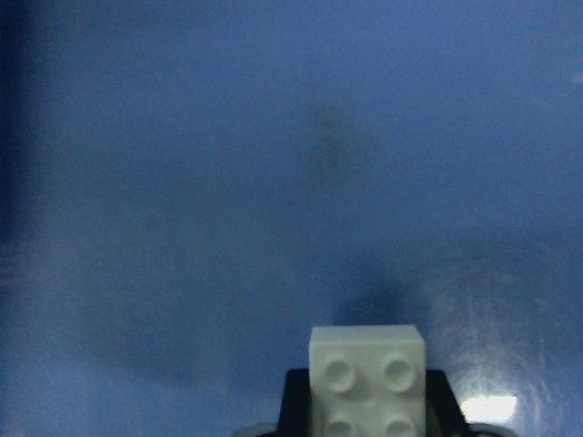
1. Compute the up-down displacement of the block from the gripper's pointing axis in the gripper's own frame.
Nudge it 1.7 cm up.
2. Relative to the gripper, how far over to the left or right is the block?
0.3 cm to the left, approximately.
